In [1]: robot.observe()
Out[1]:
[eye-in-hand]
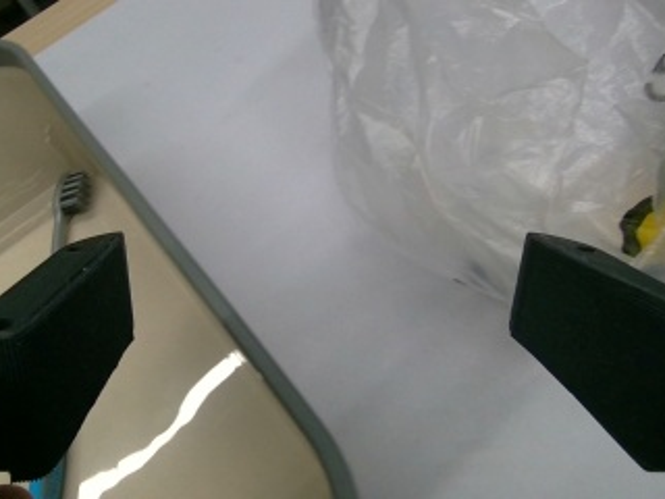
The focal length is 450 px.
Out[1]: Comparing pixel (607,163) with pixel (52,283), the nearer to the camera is pixel (52,283).
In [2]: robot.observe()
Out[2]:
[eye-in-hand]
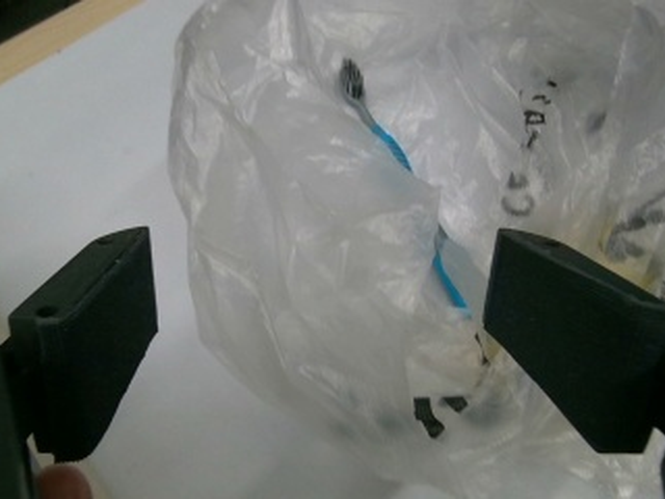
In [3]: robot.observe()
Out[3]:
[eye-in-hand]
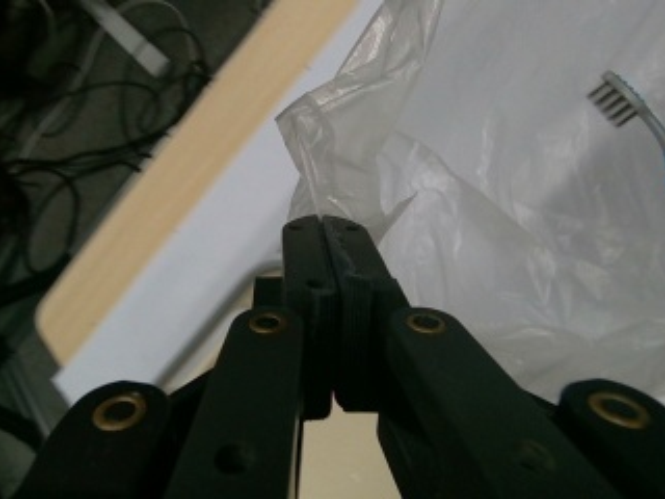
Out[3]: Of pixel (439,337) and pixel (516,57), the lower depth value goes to pixel (439,337).
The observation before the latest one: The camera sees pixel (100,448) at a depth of 19 centimeters.
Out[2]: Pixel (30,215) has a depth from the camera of 26 centimeters.
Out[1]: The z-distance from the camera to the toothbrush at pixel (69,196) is 23 centimeters.
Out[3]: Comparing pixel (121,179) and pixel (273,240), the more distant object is pixel (121,179).
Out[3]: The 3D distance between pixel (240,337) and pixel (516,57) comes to 37 centimeters.
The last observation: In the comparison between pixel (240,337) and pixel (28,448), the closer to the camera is pixel (240,337).
